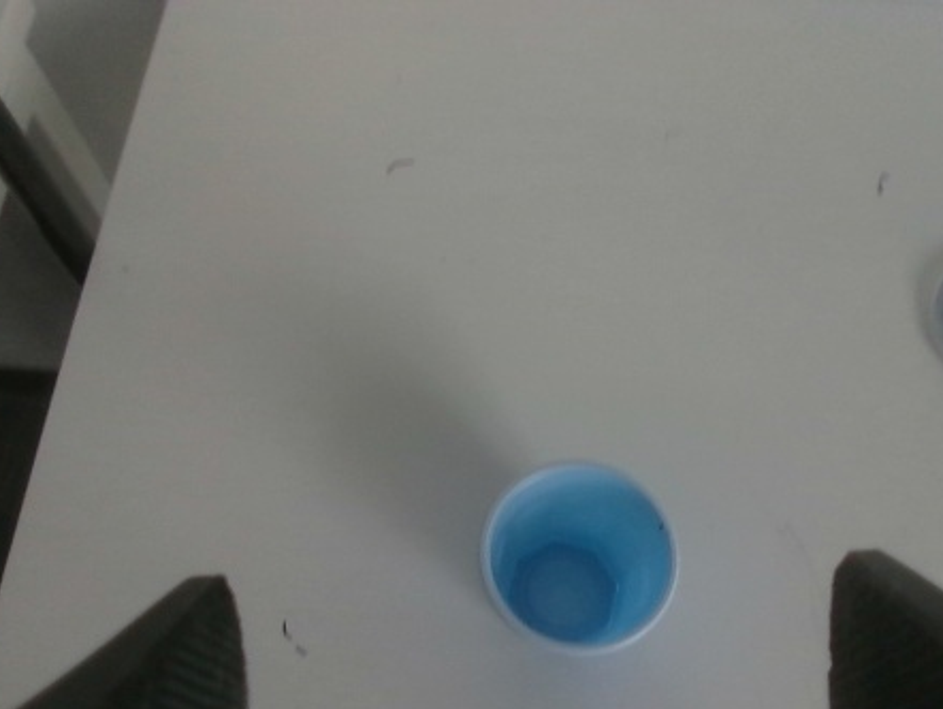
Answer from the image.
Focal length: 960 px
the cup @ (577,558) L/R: Right
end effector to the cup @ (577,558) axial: 26.3 cm
